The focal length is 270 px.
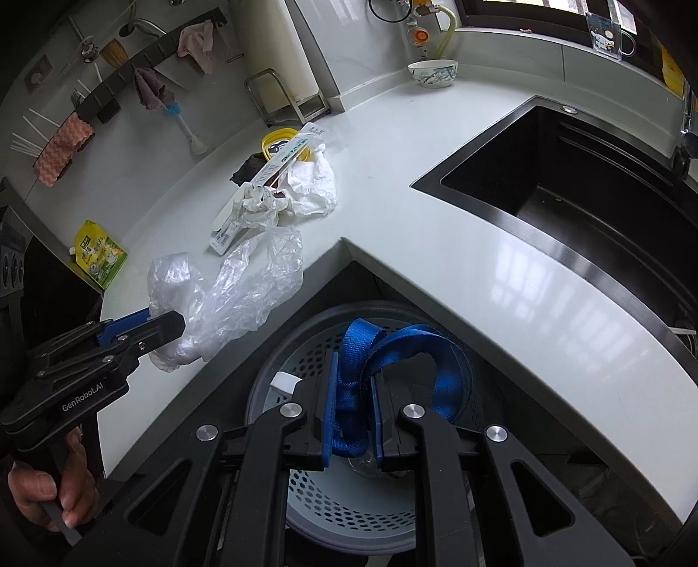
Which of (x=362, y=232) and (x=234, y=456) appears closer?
(x=234, y=456)

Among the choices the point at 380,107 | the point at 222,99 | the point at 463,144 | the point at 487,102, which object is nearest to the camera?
the point at 463,144

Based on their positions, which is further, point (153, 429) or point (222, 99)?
point (222, 99)

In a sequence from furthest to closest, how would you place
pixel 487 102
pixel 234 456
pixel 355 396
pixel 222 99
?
pixel 222 99 → pixel 487 102 → pixel 355 396 → pixel 234 456

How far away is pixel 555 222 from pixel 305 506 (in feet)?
2.009

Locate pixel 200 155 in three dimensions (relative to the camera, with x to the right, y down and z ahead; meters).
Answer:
(-0.403, -0.380, 0.561)

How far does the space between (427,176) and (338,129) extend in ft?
0.858

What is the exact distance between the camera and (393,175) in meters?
0.291

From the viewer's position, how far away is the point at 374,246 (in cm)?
23.9

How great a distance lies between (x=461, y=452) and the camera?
64 mm

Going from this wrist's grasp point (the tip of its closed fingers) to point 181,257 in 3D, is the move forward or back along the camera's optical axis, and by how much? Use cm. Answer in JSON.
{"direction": "forward", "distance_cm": 2.0}

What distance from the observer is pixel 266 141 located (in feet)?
1.135

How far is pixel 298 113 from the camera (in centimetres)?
46.7

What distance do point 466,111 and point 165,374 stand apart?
1.910ft

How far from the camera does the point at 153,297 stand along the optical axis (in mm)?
144

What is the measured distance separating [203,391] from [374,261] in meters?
0.226

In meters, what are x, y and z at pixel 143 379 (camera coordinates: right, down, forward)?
(-0.267, 0.106, 0.258)

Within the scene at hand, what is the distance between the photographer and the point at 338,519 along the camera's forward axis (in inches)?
8.70

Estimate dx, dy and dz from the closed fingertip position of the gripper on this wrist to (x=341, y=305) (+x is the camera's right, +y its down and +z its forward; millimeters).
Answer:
(-11, -28, 165)

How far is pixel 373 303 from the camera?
0.921 ft

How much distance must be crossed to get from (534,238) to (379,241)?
142mm

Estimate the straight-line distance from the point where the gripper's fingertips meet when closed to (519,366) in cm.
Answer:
11.1

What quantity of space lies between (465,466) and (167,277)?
0.183 m

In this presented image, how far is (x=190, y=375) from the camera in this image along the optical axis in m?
0.233

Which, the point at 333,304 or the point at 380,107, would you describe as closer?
the point at 333,304

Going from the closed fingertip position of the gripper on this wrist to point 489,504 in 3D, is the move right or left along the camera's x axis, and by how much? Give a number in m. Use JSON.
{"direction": "right", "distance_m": 0.035}

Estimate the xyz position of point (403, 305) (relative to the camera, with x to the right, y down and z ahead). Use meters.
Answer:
(0.053, 0.009, 0.266)
